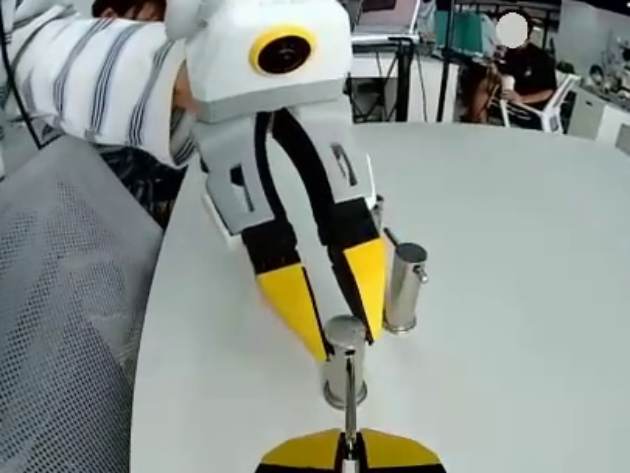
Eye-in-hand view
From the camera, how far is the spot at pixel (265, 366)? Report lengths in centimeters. The distance between the lens and the spot at pixel (265, 366) is 20.1 centimeters.
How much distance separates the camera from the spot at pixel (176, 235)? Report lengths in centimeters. Along the camera's viewing axis, the spot at pixel (176, 235) is 33.5 centimeters out.
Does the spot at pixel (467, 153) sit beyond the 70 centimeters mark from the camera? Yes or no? No
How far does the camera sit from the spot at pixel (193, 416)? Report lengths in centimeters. The spot at pixel (193, 416) appears at a camera distance of 17.2 centimeters.
